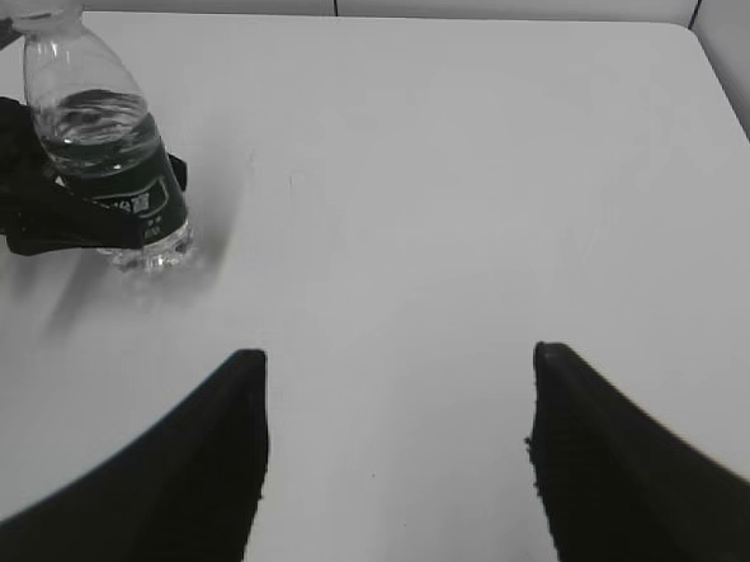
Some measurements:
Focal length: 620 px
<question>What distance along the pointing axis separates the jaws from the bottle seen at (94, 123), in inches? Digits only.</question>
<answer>9.5</answer>
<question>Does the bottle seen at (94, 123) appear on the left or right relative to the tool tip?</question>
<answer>left</answer>
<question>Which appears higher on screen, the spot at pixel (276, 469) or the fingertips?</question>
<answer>the fingertips</answer>
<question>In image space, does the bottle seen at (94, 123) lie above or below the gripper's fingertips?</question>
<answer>above</answer>
